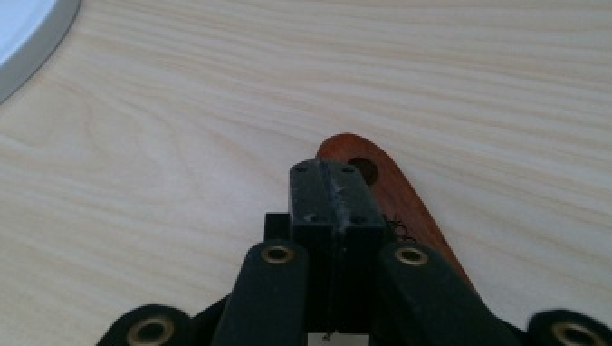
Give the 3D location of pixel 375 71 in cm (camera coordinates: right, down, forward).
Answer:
(2.7, -3.9, 15.3)

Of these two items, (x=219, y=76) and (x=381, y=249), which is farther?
(x=219, y=76)

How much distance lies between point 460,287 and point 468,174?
72 mm

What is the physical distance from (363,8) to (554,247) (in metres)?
0.121

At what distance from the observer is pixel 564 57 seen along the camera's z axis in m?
0.152

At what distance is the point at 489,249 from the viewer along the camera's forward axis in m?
0.114

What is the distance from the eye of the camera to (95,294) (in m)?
0.111

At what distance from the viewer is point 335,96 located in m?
0.148

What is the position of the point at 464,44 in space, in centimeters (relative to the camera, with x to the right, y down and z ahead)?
(6.3, -5.1, 15.9)

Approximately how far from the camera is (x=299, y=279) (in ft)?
0.208

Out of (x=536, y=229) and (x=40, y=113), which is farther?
(x=40, y=113)

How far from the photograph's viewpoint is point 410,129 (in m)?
0.137

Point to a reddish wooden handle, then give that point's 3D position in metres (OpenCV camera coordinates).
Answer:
[392,189], at (0.020, 0.004, 0.096)

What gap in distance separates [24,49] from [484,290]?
194 mm

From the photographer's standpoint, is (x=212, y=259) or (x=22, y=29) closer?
(x=212, y=259)

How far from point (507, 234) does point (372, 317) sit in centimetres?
6.1

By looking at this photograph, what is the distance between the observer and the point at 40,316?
108 mm

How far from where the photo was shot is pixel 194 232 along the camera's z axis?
4.73 inches
